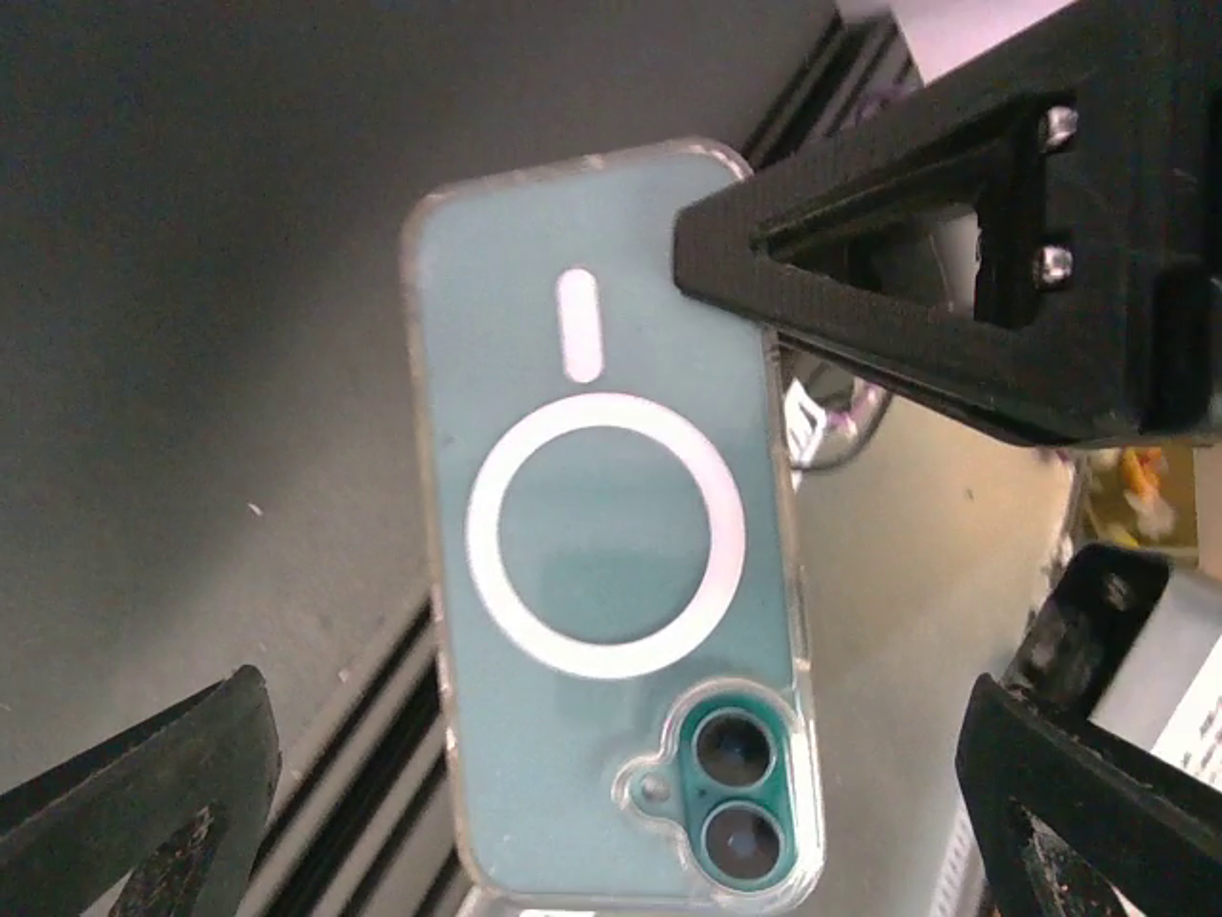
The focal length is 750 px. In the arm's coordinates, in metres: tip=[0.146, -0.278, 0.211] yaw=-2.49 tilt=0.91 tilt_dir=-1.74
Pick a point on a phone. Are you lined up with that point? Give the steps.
Phone: pixel (625, 663)
Going straight down, the gripper lands at: (200, 617)
Gap right in the picture ≈ 0.036 m
Gap up in the picture ≈ 0.001 m
Picture right, in the arm's axes = (cos(yaw), sin(yaw)) = (cos(-2.49), sin(-2.49)) = (-0.795, -0.606)
Picture up, in the arm's axes = (-sin(yaw), cos(yaw)) = (0.606, -0.795)
Move = gap right × picture right + gap up × picture up = 0.036 × (-0.795, -0.606) + 0.001 × (0.606, -0.795) = (-0.028, -0.023) m
Target = tip + move = (0.146, -0.278) + (-0.028, -0.023) = (0.118, -0.301) m
Length of the move = √((-0.028)² + (-0.023)²) = 0.036 m
Lined up (within 0.02 m)? 0.036 ≥ 0.02, so no
